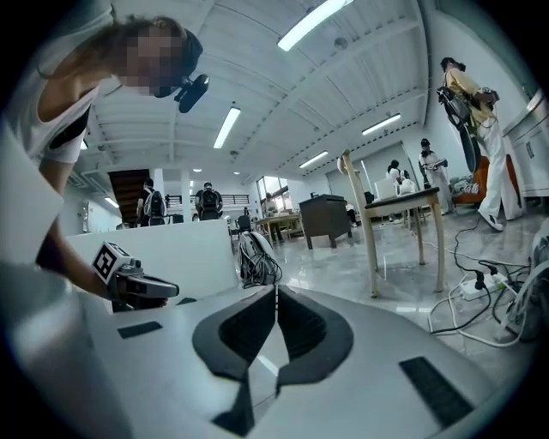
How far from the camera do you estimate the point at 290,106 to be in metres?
2.079

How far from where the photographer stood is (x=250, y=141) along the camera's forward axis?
3.100m

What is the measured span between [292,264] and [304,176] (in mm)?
4267

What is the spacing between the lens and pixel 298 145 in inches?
148.02

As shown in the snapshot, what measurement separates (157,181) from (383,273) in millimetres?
5140

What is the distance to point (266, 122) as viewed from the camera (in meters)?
2.529

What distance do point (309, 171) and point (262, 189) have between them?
77.62 inches

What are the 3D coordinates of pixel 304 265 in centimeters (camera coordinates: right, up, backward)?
(28.8, -45.2, -125.9)

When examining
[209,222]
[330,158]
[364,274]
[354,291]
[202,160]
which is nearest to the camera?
[354,291]

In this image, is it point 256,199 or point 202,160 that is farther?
point 256,199

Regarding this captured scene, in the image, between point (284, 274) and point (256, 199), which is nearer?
point (284, 274)

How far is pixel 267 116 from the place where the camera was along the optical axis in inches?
96.56

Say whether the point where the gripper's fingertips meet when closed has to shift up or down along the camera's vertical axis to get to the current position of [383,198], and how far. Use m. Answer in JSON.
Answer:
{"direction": "up", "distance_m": 0.153}

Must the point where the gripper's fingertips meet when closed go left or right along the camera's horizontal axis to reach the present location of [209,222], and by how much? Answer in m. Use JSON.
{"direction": "left", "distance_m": 0.524}

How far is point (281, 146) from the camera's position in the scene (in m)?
3.679

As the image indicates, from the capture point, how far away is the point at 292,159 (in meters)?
4.505

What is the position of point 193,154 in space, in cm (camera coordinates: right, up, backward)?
(-232.9, 187.5, -311.0)

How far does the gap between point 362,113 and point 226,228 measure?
4.242 metres

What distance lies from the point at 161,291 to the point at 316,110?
3709 millimetres

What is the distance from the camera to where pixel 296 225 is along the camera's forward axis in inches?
208.21

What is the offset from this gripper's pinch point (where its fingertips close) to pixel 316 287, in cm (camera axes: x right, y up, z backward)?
(26.1, -36.6, -63.6)

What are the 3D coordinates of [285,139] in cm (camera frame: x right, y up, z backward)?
(28.0, 234.4, -338.5)

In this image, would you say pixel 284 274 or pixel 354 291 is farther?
pixel 284 274

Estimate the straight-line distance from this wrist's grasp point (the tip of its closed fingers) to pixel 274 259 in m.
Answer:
0.995

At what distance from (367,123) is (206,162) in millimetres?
4907

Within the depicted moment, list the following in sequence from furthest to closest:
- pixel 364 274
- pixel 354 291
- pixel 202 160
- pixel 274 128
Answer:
pixel 202 160 → pixel 274 128 → pixel 364 274 → pixel 354 291

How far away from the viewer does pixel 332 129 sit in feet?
10.388
